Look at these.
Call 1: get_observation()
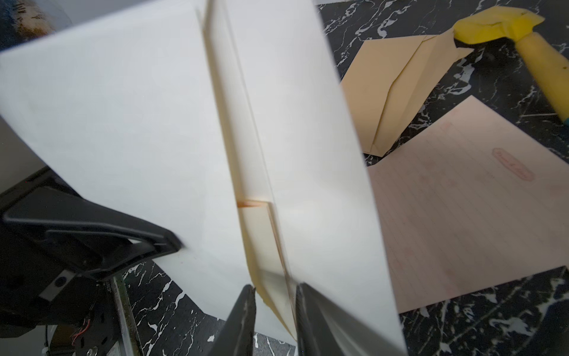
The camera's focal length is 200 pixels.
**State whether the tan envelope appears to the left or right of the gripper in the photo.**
right

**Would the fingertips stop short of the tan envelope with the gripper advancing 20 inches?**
No.

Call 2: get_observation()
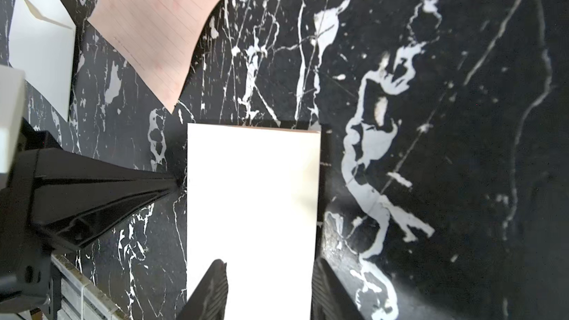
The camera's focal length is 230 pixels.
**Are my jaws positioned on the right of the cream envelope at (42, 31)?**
Yes.

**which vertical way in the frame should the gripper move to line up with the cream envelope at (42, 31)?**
up

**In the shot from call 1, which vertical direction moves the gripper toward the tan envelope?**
up

